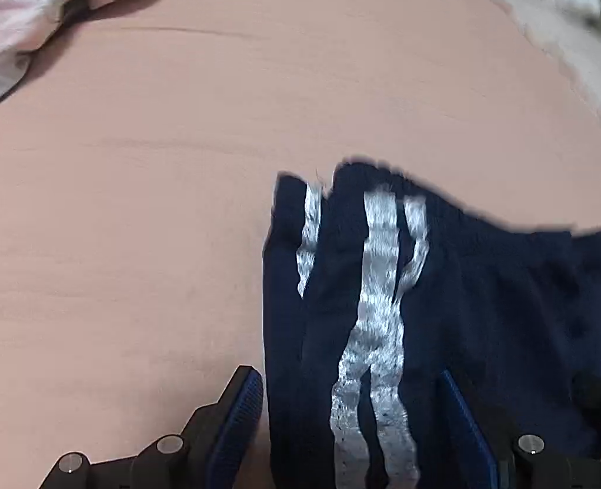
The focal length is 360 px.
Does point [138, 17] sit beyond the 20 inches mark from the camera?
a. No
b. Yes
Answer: a
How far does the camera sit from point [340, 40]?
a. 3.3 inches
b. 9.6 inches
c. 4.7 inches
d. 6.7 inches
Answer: b
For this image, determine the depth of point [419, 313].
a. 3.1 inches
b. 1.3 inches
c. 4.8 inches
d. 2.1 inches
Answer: c
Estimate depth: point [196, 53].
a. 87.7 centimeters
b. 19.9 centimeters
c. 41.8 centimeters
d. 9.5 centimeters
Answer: b
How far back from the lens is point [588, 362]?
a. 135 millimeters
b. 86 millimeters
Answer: a
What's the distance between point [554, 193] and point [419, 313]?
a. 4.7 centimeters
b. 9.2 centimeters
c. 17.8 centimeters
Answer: c
